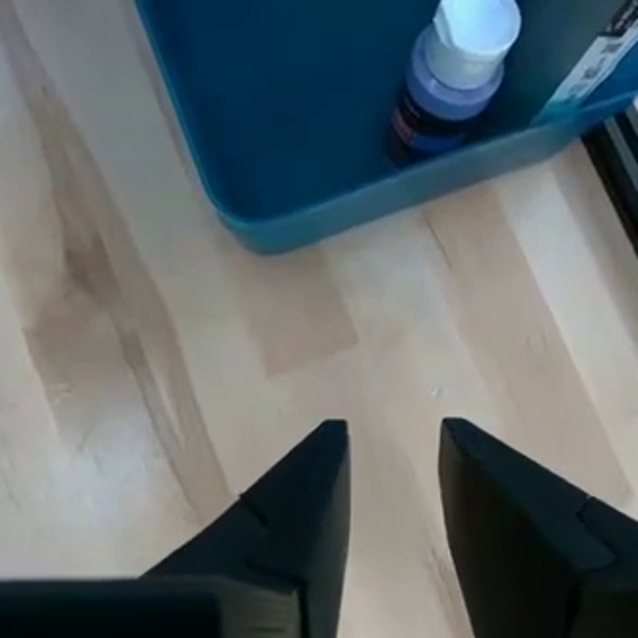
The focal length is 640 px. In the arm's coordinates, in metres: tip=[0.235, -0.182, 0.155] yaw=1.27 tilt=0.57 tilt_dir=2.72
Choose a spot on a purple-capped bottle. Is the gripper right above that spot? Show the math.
Purple-capped bottle: pixel (464, 45)
Where the gripper would land: (342, 466)
Error right in the picture ≈ 0.030 m
Error up in the picture ≈ 0.127 m
Picture right, in the arm's axes = (cos(yaw), sin(yaw)) = (cos(1.27), sin(1.27)) = (0.296, 0.955)
Picture up, in the arm's axes = (-sin(yaw), cos(yaw)) = (-0.955, 0.296)
Move = error right × picture right + error up × picture up = 0.030 × (0.296, 0.955) + 0.127 × (-0.955, 0.296) = (-0.112, 0.066) m
Target = tip + move = (0.235, -0.182) + (-0.112, 0.066) = (0.123, -0.116) m
Length of the move = √((-0.112)² + 0.066²) = 0.130 m
Lined up (within 0.02 m)? 0.130 ≥ 0.02, so no
